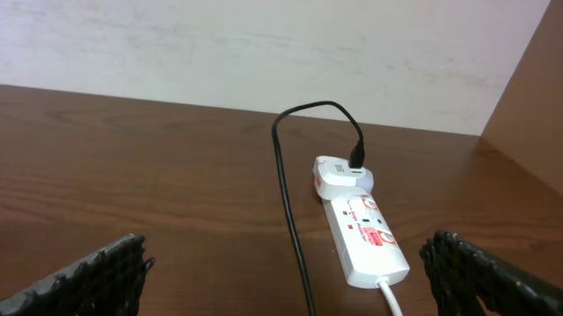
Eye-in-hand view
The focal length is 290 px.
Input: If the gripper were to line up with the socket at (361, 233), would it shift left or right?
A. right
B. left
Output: A
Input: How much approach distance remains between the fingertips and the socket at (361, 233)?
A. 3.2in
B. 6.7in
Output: B
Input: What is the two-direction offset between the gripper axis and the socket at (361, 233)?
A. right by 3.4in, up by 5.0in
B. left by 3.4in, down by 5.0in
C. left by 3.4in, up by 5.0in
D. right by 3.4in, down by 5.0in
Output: D
